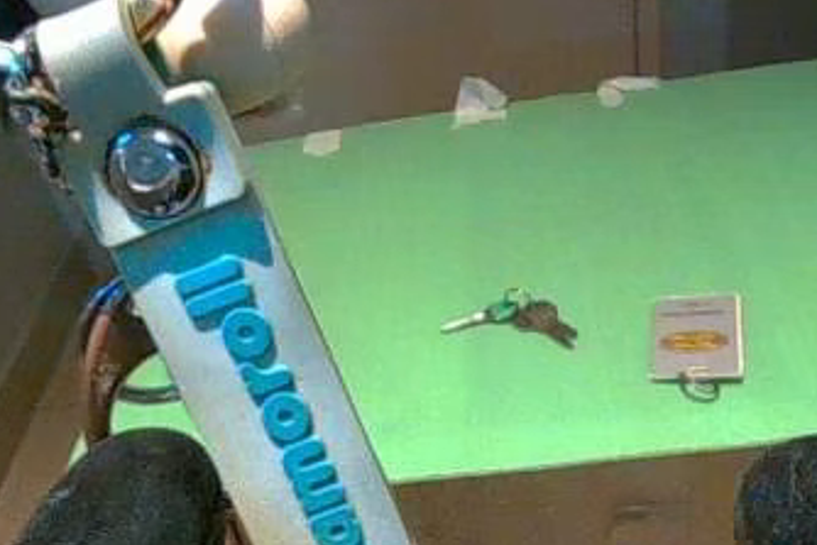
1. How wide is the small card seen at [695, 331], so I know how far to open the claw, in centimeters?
5.0 centimeters
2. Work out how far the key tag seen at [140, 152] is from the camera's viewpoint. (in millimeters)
79 millimeters
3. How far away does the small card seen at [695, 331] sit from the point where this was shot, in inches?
22.3 inches
